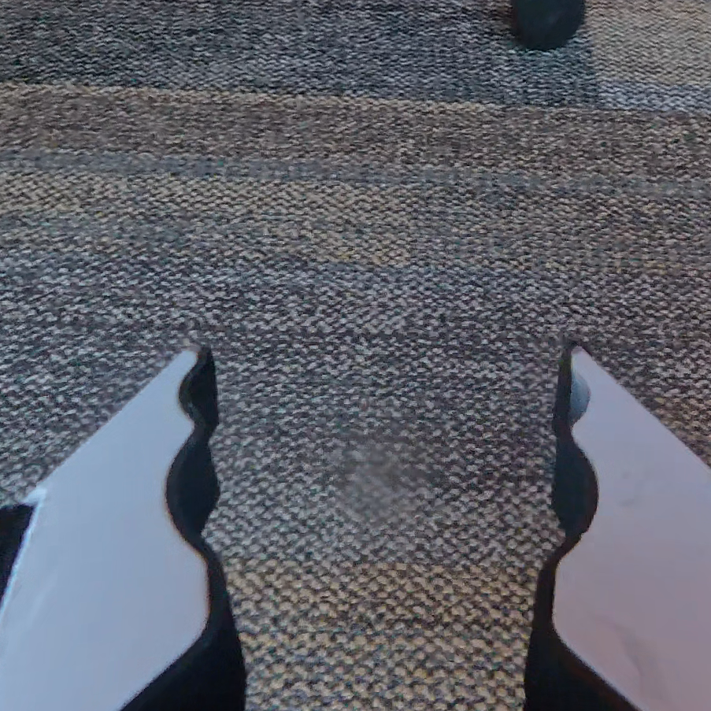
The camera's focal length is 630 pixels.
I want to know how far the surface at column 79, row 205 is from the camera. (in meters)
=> The surface at column 79, row 205 sits about 0.510 meters away.
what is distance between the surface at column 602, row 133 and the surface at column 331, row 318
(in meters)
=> Just about 0.293 meters.
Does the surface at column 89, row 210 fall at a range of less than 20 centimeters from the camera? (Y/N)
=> N.
